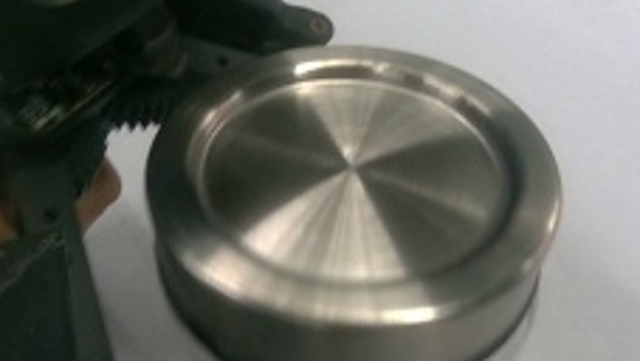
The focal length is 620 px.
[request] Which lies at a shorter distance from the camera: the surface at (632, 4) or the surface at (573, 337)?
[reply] the surface at (573, 337)
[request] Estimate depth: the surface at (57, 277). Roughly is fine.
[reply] 83 mm
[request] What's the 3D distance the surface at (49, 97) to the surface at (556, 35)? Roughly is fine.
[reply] 310 mm
